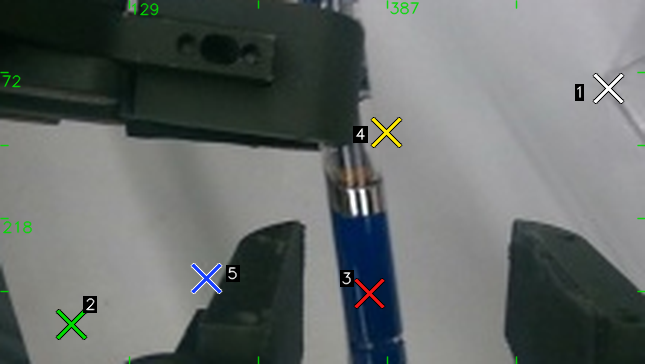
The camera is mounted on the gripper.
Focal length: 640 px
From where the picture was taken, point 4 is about 26.9 centimetres away.
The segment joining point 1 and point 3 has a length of 18.3 centimetres.
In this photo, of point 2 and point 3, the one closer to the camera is point 3.
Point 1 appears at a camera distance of 26.0 centimetres.
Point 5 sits 26.0 centimetres from the camera.
